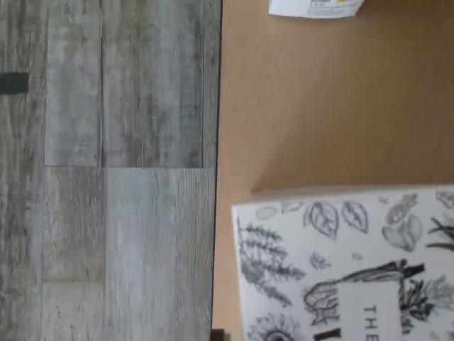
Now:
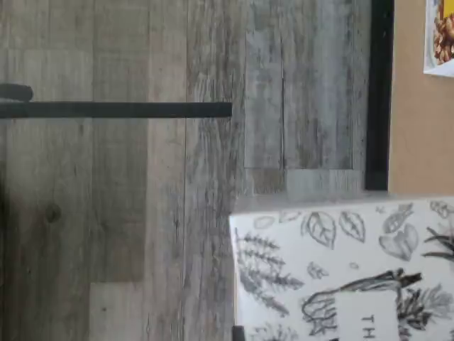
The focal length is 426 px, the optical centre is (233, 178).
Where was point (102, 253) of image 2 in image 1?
out of view
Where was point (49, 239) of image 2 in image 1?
out of view
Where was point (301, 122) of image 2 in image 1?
[128, 100]
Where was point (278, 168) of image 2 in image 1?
[94, 165]
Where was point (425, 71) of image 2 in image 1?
[268, 8]
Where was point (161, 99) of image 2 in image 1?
out of view
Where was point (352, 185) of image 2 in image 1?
[203, 190]
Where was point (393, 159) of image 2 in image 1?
[222, 149]
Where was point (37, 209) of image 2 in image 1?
out of view
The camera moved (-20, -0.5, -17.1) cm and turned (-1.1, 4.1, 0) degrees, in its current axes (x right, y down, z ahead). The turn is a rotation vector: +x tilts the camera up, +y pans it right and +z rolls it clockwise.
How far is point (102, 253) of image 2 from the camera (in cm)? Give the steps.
Same point in image 1: out of view, so can't triangulate
Depth by eye: about 51.8 cm
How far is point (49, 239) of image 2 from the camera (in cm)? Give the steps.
Same point in image 1: out of view, so can't triangulate
Depth by eye: about 51.6 cm
